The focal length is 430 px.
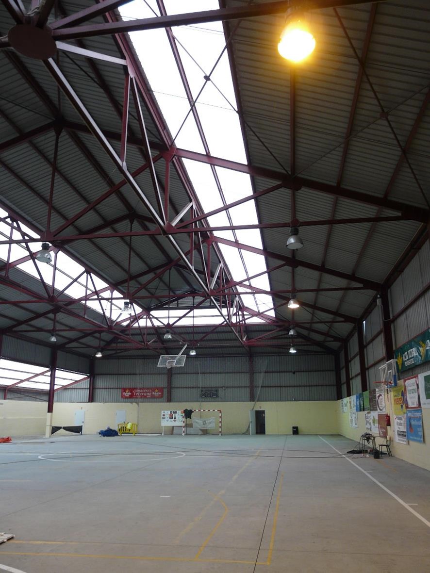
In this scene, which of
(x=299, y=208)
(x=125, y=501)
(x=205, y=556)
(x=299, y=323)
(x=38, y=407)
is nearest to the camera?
(x=205, y=556)

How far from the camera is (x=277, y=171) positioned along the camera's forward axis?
15.7 metres

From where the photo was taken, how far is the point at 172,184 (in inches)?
788

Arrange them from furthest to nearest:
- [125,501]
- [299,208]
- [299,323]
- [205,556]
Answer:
[299,323] → [299,208] → [125,501] → [205,556]

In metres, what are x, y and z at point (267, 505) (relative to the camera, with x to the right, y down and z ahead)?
(1.20, 5.05, 10.00)

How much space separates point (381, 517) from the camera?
883 cm

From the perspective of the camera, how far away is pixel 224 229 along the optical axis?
1544 centimetres

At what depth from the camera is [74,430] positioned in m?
44.2

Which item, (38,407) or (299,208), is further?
(38,407)

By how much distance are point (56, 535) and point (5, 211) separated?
57.6ft

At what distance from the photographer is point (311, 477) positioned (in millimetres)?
14234

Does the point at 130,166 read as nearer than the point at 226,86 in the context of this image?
No

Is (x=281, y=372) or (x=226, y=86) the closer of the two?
(x=226, y=86)

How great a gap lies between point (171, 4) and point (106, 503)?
12435 millimetres

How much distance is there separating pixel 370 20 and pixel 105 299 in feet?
76.5

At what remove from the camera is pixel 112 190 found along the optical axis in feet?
52.7

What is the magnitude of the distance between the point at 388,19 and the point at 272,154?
5754mm

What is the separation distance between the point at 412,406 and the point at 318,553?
41.4 ft

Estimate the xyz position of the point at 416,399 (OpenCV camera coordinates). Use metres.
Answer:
(7.84, 4.39, 16.84)

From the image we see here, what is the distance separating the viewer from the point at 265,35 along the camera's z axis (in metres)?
10.2

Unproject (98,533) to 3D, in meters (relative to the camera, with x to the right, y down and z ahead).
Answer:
(-2.07, 4.41, 7.73)

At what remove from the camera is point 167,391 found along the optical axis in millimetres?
46406

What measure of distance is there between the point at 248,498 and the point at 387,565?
17.1 ft
